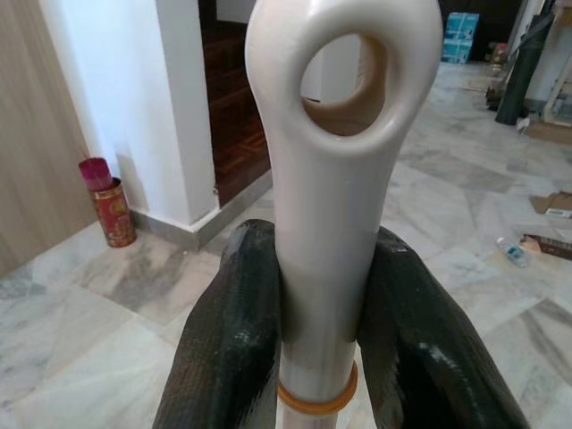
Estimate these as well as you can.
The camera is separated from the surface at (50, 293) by 1053mm.
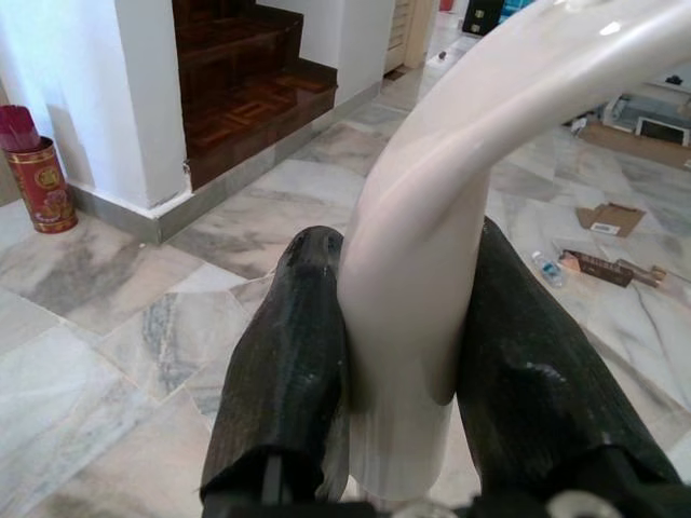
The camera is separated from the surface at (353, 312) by 64mm.
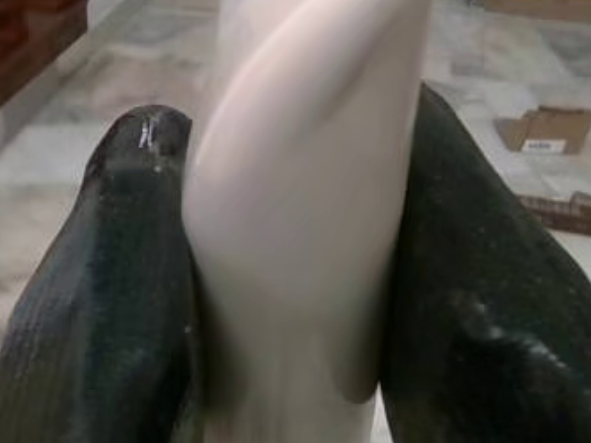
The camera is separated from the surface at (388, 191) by 62mm.
